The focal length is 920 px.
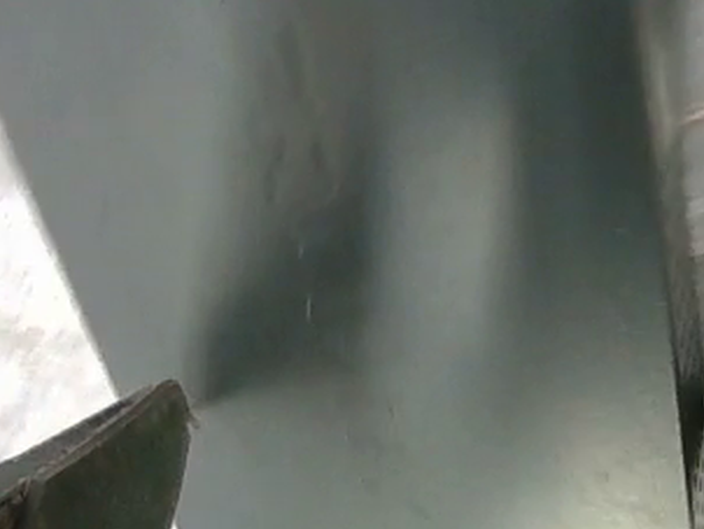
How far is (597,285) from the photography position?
140mm

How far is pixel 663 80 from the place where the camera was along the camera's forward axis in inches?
5.01

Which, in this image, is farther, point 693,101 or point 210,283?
point 210,283

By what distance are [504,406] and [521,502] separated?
21 mm

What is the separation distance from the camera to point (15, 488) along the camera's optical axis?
0.337 ft

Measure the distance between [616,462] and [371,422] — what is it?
4.5 cm

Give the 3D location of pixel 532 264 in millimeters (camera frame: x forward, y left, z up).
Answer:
(142, -29, 0)

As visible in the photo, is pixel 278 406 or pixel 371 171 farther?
pixel 278 406

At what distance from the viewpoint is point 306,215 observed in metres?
0.156

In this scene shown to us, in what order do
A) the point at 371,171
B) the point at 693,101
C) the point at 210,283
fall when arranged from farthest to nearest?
the point at 210,283
the point at 371,171
the point at 693,101

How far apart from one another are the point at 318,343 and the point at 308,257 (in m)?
0.017

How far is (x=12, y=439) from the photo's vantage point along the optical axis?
0.232 meters

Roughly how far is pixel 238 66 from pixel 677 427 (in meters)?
0.092

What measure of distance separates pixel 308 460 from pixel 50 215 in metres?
0.069

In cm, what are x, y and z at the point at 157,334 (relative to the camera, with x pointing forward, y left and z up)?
(18.4, 3.8, -1.4)

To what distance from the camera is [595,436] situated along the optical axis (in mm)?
151

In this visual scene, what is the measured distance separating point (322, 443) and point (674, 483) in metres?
0.065

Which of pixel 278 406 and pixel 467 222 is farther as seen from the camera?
pixel 278 406

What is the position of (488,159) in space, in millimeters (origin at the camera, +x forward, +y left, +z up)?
(138, -21, 16)

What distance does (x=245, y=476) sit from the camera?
7.39 inches

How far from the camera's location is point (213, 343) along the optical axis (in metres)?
0.177

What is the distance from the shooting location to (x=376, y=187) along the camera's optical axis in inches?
5.84

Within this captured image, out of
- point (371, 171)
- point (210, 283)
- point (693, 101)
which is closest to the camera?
point (693, 101)
